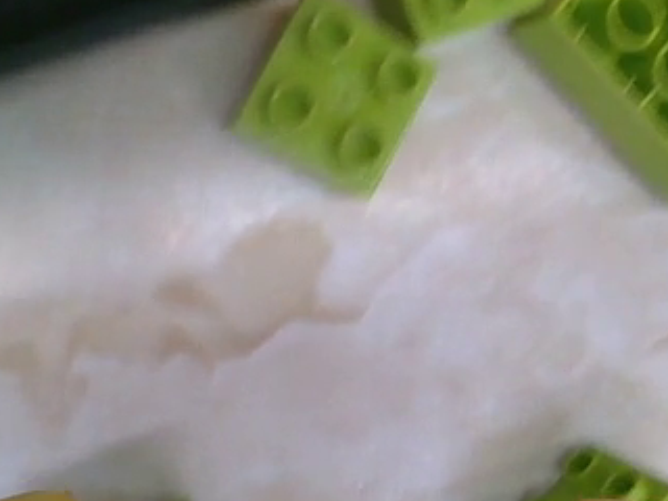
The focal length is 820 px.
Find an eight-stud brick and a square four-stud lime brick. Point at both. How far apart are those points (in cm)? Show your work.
Eight-stud brick: pixel (660, 61), depth ≈ 18.1 cm
Square four-stud lime brick: pixel (337, 90), depth ≈ 16.4 cm
Difference in the image plane ≈ 7.3 cm
Depth difference = 18.1 - 16.4 = 1.7 cm
Total distance = √(difference in the image plane² + depth difference²) = √(7.3² + 1.7²) = 7.5 cm
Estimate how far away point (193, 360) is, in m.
0.179
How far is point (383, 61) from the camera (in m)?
0.164
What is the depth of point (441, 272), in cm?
19.3
